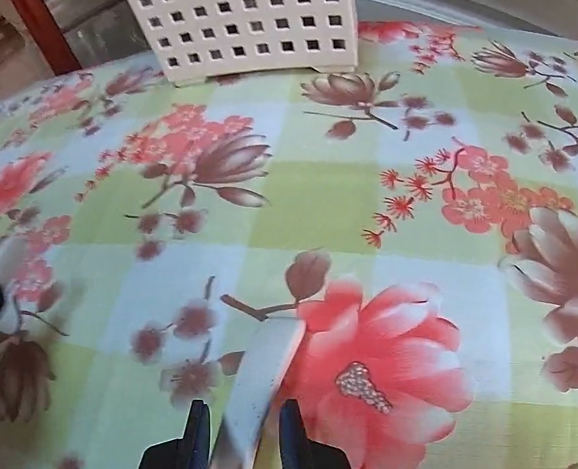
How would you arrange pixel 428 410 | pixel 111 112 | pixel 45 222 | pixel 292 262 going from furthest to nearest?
pixel 111 112 > pixel 45 222 > pixel 292 262 > pixel 428 410

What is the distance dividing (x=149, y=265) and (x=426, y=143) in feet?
0.51

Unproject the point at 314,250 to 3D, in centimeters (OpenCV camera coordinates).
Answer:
(1.1, 0.7, 17.3)

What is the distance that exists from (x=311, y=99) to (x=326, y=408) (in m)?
0.19

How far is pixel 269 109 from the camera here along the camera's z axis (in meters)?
0.25

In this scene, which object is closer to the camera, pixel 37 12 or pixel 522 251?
pixel 522 251

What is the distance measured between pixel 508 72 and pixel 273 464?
0.29 m

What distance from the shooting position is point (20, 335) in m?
0.17

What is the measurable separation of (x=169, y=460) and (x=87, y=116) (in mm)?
300

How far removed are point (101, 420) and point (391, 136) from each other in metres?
0.20

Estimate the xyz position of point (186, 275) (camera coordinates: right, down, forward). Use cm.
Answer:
(-4.5, 1.7, 17.5)

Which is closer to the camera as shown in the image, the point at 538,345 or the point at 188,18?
the point at 538,345

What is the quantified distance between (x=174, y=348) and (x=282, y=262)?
5.8 centimetres

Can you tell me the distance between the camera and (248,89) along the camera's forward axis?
0.27 meters

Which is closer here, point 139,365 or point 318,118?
point 139,365

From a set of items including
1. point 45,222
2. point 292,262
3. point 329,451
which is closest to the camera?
point 329,451

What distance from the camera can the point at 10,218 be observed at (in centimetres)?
23.5

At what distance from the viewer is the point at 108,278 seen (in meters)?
0.18

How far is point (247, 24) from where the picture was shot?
24.0 cm

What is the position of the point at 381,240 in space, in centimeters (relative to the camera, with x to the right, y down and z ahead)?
(3.9, 0.2, 17.1)

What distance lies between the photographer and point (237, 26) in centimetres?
24.3

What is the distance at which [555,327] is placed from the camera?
0.441 feet

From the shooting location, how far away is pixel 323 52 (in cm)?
25.1
